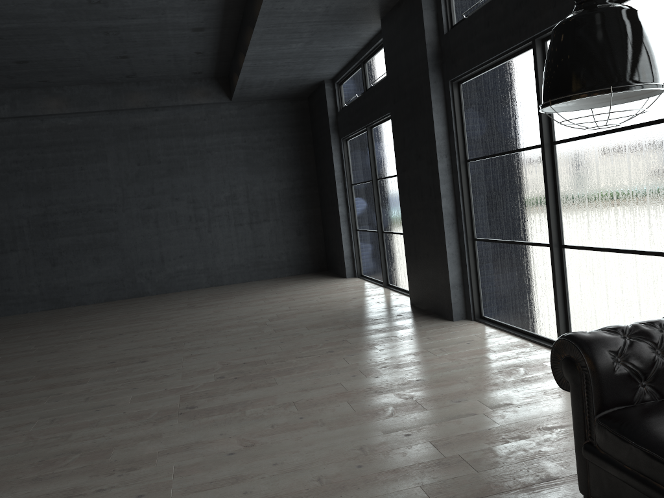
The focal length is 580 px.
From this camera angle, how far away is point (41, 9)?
286 inches

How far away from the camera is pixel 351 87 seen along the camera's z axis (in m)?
10.2

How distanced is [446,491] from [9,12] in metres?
7.61

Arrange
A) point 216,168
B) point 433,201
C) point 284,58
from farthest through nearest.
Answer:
1. point 216,168
2. point 284,58
3. point 433,201

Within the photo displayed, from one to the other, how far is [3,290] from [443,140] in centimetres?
931

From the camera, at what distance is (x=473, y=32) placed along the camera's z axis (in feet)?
18.6

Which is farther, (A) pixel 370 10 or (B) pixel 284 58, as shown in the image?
(B) pixel 284 58

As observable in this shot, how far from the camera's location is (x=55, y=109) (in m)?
11.2

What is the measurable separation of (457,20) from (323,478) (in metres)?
4.93

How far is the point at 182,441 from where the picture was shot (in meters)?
3.93

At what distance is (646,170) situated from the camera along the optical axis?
12.7 ft

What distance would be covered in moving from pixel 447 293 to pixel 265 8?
3.91 metres

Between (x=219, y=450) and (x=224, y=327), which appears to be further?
(x=224, y=327)

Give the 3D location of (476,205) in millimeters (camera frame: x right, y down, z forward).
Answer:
(1575, -405, 6249)

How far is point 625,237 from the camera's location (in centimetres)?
414

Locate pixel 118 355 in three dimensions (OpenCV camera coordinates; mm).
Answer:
(-2512, 1322, 6760)

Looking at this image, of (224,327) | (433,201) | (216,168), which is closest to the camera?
(433,201)

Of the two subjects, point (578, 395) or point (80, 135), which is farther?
point (80, 135)

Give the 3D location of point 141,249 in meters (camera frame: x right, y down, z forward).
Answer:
(-3.93, 0.14, 11.83)

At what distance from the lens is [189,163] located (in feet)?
39.3

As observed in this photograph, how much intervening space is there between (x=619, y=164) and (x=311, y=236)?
8910 millimetres

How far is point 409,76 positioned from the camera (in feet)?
22.6

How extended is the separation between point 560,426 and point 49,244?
10631 millimetres
